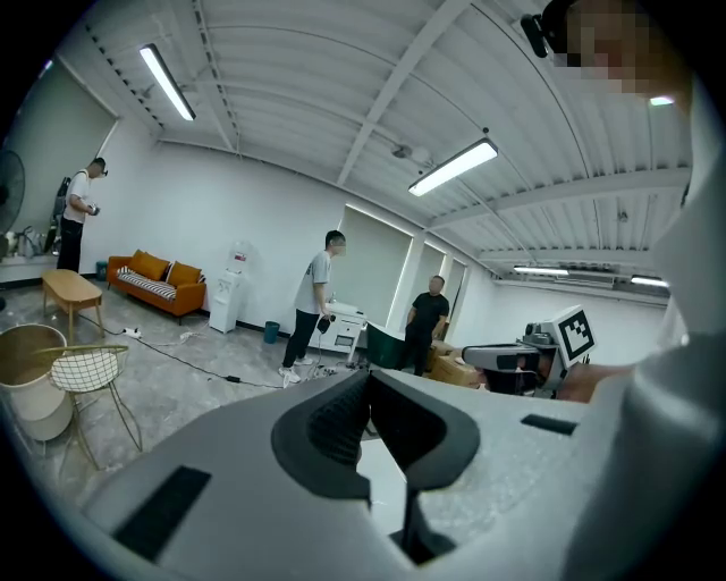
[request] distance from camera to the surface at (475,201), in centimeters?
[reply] 205
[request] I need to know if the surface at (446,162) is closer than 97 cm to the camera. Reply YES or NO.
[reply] NO
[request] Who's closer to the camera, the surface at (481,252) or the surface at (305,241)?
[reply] surface at (305,241)
